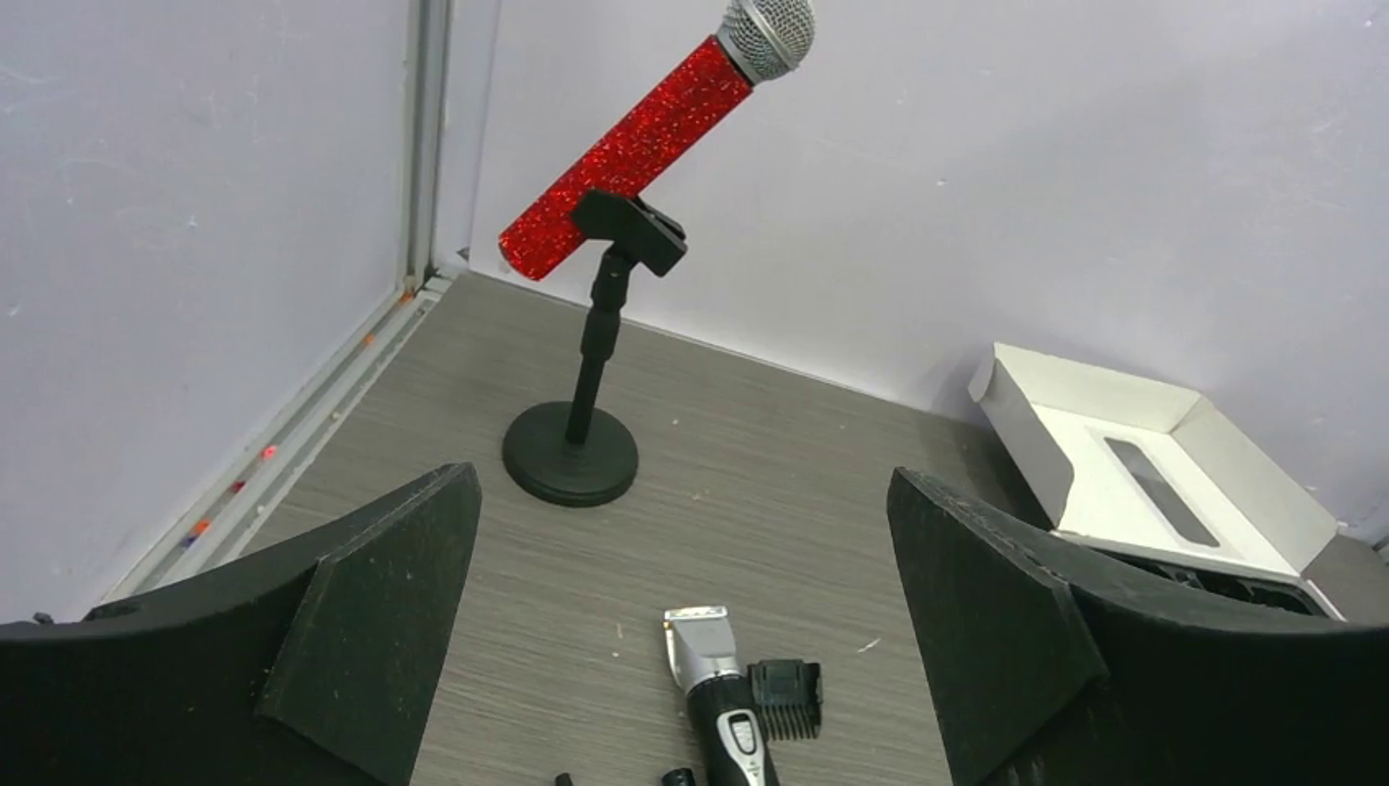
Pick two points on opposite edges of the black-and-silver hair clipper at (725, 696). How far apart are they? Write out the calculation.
Physical size: about 3.8 cm
Edges: (688, 708), (751, 689)
Size in the image = sqrt((751 - 688)^2 + (708 - 689)^2) = 66 px
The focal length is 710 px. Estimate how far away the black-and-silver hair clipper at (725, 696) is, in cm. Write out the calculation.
Distance from the camera = focal length * physical size / size in the image = 710 * 3.8 / 66 = 40.9 cm
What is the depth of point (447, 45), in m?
0.638
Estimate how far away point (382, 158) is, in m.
0.625
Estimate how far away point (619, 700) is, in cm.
43.3
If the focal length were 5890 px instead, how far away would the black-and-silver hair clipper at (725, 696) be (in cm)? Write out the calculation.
Distance from the camera = focal length * physical size / size in the image = 5890 * 3.8 / 66 = 339.1 cm
